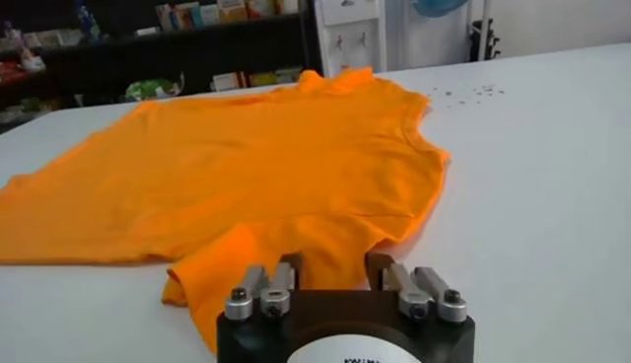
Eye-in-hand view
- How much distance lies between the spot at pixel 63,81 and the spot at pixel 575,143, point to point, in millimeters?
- 2184 mm or so.
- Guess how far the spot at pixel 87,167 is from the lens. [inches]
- 17.5 in or so.
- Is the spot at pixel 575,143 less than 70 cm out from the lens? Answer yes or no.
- yes
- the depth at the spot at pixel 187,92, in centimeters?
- The camera is 203.5 cm from the spot at pixel 187,92.
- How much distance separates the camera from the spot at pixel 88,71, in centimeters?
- The spot at pixel 88,71 sits about 202.5 cm away.
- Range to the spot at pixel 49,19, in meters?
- It's roughly 1.895 m from the lens.
